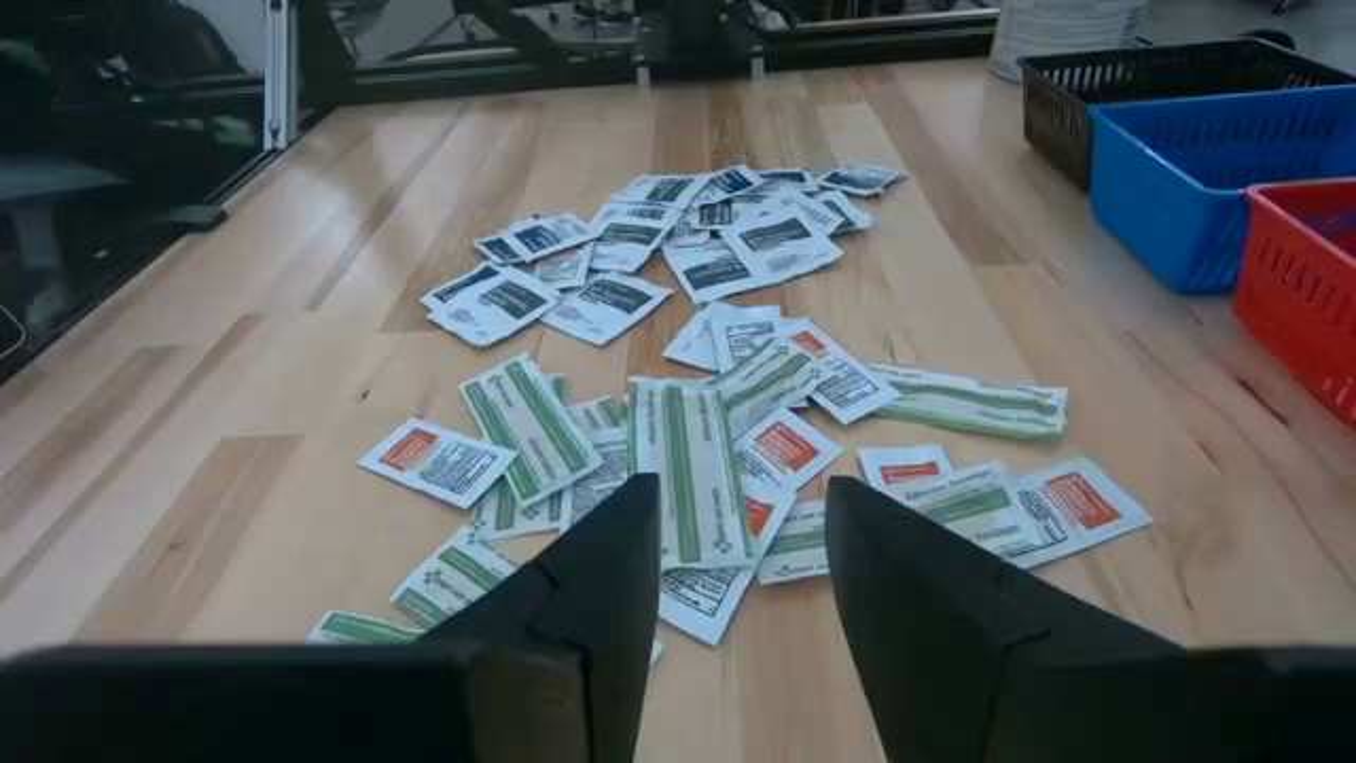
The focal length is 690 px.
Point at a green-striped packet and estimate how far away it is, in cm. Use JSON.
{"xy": [948, 401], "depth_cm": 28.1}
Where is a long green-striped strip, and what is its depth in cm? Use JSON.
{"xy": [547, 412], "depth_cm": 29.2}
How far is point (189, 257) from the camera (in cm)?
43.9
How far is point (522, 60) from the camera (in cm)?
65.5
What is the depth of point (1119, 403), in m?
0.273
